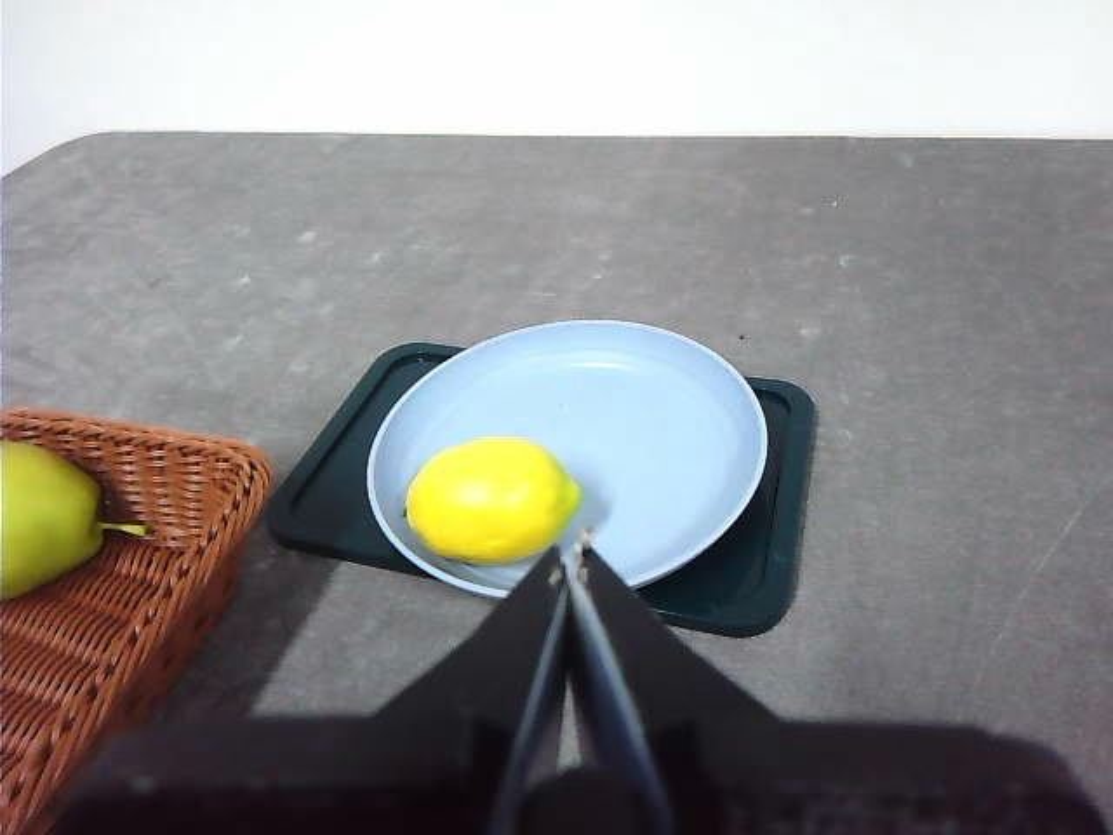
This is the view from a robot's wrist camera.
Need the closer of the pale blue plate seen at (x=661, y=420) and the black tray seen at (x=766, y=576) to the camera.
black tray
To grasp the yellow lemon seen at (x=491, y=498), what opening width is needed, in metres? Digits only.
0.078
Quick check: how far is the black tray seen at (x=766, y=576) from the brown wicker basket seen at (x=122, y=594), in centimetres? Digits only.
31.0
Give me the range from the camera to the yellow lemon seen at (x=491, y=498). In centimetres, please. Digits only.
33.6
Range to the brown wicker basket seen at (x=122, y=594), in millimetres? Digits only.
388
